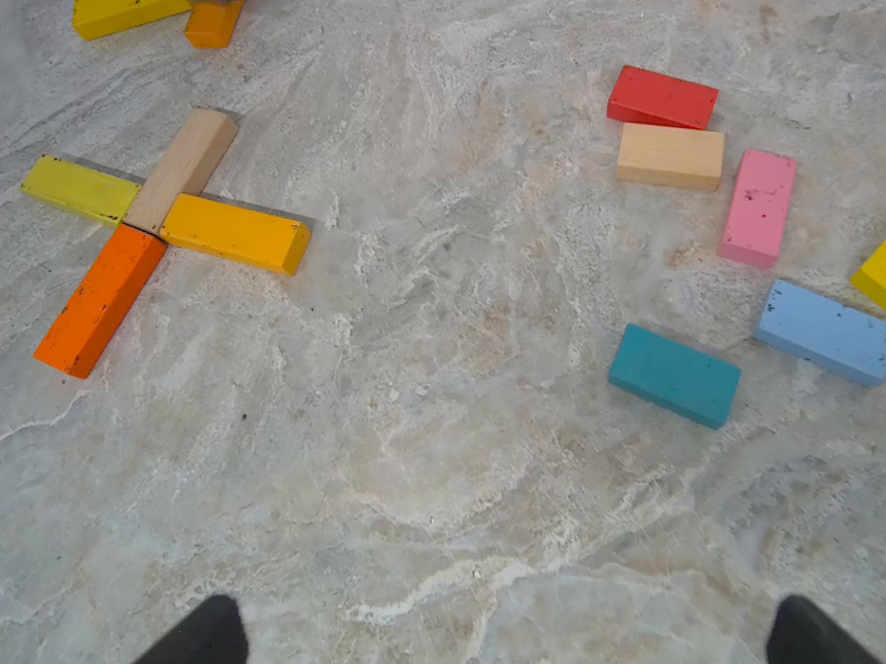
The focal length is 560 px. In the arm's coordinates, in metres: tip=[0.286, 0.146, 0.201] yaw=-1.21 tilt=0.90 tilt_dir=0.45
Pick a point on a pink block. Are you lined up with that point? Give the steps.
Pink block: pixel (758, 208)
Spot straight below the gripper: (557, 600)
Gap right in the picture ≈ 0.117 m
Gap up in the picture ≈ 0.185 m
Picture right, in the arm's axes = (cos(yaw), sin(yaw)) = (cos(-1.21), sin(-1.21)) = (0.353, -0.936)
Picture up, in the arm's axes = (-sin(yaw), cos(yaw)) = (0.936, 0.353)
Move = gap right × picture right + gap up × picture up = 0.117 × (0.353, -0.936) + 0.185 × (0.936, 0.353) = (0.214, -0.044) m
Goal = tip + move = (0.286, 0.146) + (0.214, -0.044) = (0.500, 0.102) m
Length of the move = √(0.214² + (-0.044)²) = 0.218 m
Lined up (within 0.02 m)? 0.218 ≥ 0.02, so no
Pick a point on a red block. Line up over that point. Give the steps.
Red block: pixel (662, 97)
Spot straight below the gripper: (557, 600)
Gap right in the picture ≈ 0.071 m
Gap up in the picture ≈ 0.262 m
Picture right, in the arm's axes = (cos(yaw), sin(yaw)) = (cos(-1.21), sin(-1.21)) = (0.353, -0.936)
Picture up, in the arm's axes = (-sin(yaw), cos(yaw)) = (0.936, 0.353)
Move = gap right × picture right + gap up × picture up = 0.071 × (0.353, -0.936) + 0.262 × (0.936, 0.353) = (0.270, 0.026) m
Goal = tip + move = (0.286, 0.146) + (0.270, 0.026) = (0.556, 0.172) m
Length of the move = √(0.270² + 0.026²) = 0.271 m
Lined up already (within 0.02 m)? 0.271 ≥ 0.02, so no
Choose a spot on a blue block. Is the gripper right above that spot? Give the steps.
Blue block: pixel (825, 331)
Spot straight below the gripper: (557, 600)
Gap right in the picture ≈ 0.139 m
Gap up in the picture ≈ 0.115 m
Picture right, in the arm's axes = (cos(yaw), sin(yaw)) = (cos(-1.21), sin(-1.21)) = (0.353, -0.936)
Picture up, in the arm's axes = (-sin(yaw), cos(yaw)) = (0.936, 0.353)
Move = gap right × picture right + gap up × picture up = 0.139 × (0.353, -0.936) + 0.115 × (0.936, 0.353) = (0.157, -0.090) m
Goal = tip + move = (0.286, 0.146) + (0.157, -0.090) = (0.443, 0.056) m
Length of the move = √(0.157² + (-0.090)²) = 0.181 m
Lined up (within 0.02 m)? 0.181 ≥ 0.02, so no
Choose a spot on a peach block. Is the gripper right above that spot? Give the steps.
Peach block: pixel (670, 155)
Spot straight below the gripper: (557, 600)
Gap right in the picture ≈ 0.073 m
Gap up in the picture ≈ 0.221 m
Picture right, in the arm's axes = (cos(yaw), sin(yaw)) = (cos(-1.21), sin(-1.21)) = (0.353, -0.936)
Picture up, in the arm's axes = (-sin(yaw), cos(yaw)) = (0.936, 0.353)
Move = gap right × picture right + gap up × picture up = 0.073 × (0.353, -0.936) + 0.221 × (0.936, 0.353) = (0.233, 0.010) m
Goal = tip + move = (0.286, 0.146) + (0.233, 0.010) = (0.519, 0.156) m
Length of the move = √(0.233² + 0.010²) = 0.233 m
Lined up (within 0.02 m)? 0.233 ≥ 0.02, so no
